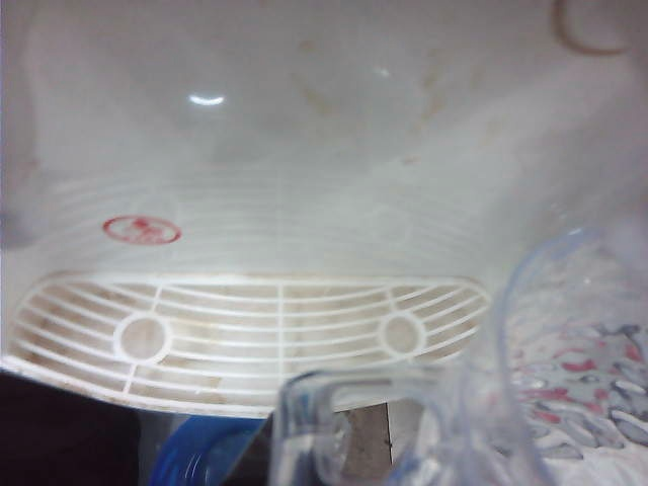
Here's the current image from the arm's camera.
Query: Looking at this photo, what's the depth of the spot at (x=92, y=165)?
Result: 0.128 metres
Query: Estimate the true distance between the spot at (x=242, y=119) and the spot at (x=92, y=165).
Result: 0.048 metres
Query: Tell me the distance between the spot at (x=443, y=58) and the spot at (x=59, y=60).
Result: 0.077 metres
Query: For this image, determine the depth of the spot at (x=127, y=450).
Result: 0.497 metres
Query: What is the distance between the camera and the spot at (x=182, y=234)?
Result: 0.173 metres
